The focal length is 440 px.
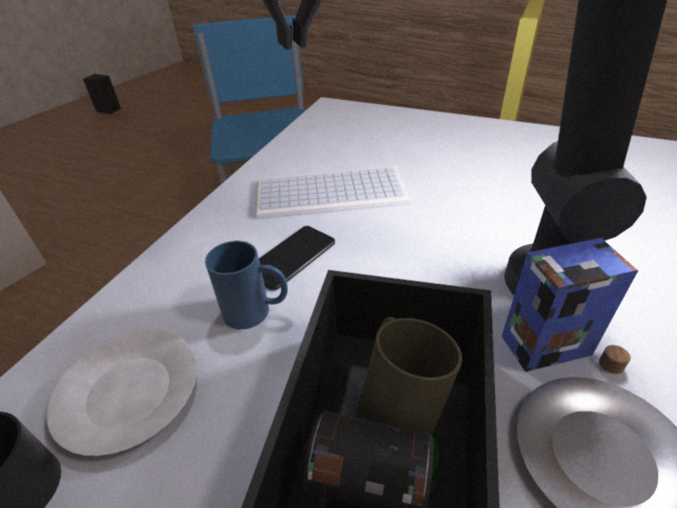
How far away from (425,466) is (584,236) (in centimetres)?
36.4

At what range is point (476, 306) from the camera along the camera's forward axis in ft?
1.75

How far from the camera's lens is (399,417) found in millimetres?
421

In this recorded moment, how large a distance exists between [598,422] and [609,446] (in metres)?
0.03

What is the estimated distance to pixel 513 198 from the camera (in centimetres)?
87.5

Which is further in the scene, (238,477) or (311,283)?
(311,283)

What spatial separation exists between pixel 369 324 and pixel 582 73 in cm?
38.4

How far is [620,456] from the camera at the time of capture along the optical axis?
484mm

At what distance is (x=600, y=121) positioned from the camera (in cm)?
48.1

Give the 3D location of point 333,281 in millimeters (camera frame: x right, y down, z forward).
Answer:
(-6, 35, 561)

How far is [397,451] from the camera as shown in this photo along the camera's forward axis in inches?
15.22

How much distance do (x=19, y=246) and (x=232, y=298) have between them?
5.772 ft

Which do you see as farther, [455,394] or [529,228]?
[529,228]

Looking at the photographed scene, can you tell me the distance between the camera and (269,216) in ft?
2.81

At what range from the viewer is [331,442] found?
39.4cm

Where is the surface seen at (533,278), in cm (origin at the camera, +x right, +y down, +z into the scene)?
(22.8, 2.8, 51.6)

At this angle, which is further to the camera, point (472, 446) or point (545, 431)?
point (545, 431)
